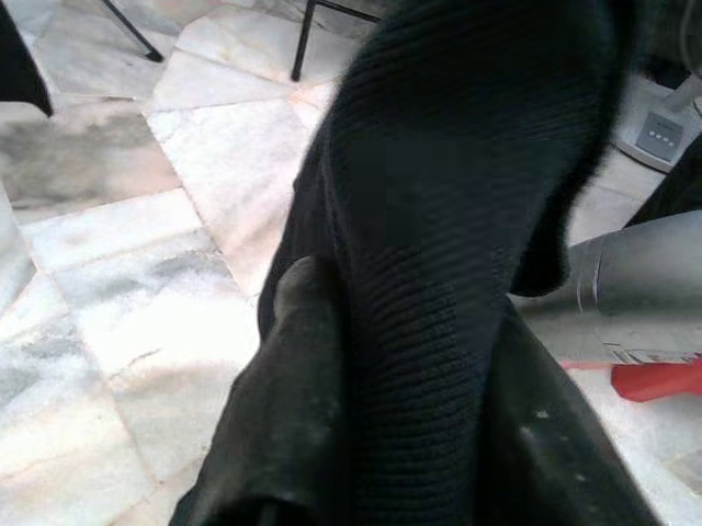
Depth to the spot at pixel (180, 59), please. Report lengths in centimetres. It's roughly 110.4 cm from the lens.
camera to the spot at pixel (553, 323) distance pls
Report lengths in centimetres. 35.1 cm from the camera.
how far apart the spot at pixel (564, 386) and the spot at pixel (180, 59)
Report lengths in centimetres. I get 126.2 cm.
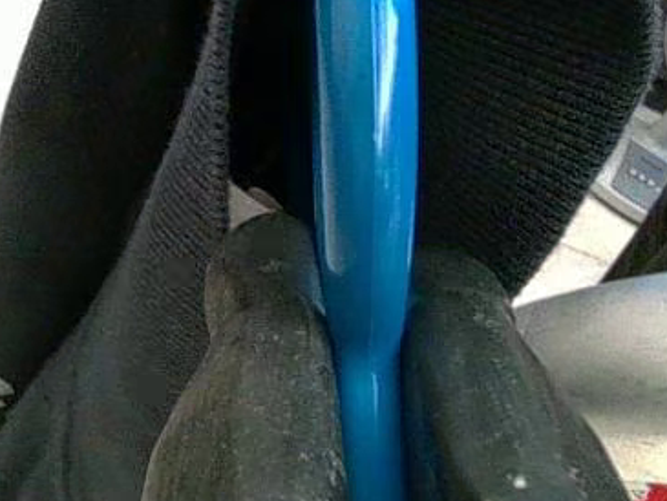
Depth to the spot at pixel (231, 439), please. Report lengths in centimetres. It's roughly 5.8 cm from the lens.
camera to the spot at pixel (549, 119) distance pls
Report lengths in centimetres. 9.1 cm from the camera.
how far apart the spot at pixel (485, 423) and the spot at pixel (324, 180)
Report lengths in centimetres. I get 2.8 cm.
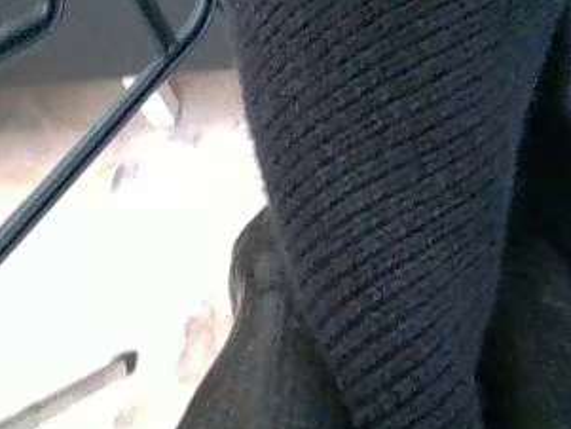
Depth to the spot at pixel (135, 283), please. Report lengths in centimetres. It's roughly 99.7 cm from the lens.
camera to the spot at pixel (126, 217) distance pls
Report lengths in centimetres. 105.7 cm from the camera.
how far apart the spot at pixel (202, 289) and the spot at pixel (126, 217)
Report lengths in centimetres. I get 17.1 cm.
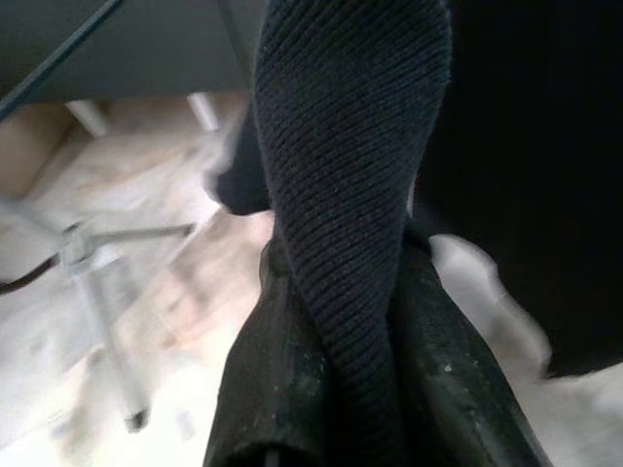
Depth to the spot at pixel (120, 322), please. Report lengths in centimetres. It's roughly 87.2 cm from the lens.
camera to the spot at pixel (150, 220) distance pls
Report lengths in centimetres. 102.5 cm from the camera.
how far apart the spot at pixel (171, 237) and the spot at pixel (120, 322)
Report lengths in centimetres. I get 23.0 cm.
